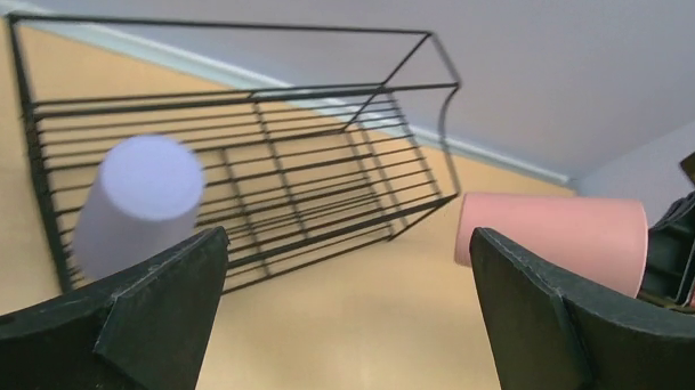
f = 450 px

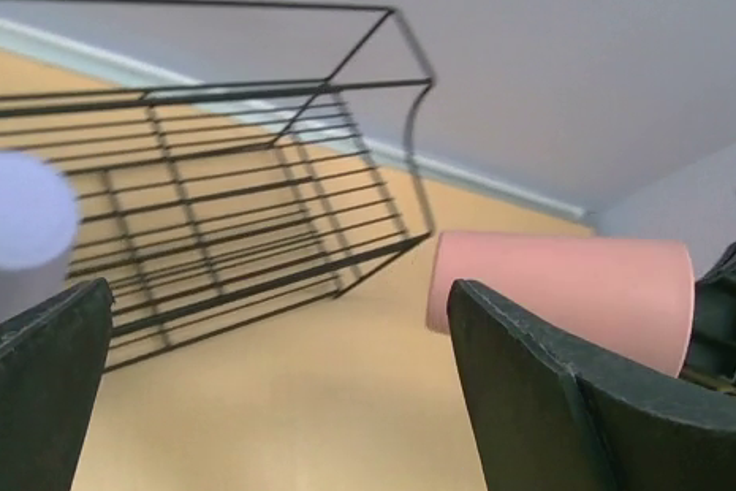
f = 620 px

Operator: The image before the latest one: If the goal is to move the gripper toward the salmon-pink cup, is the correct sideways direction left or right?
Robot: right
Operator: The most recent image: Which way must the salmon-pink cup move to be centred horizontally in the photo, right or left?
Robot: left
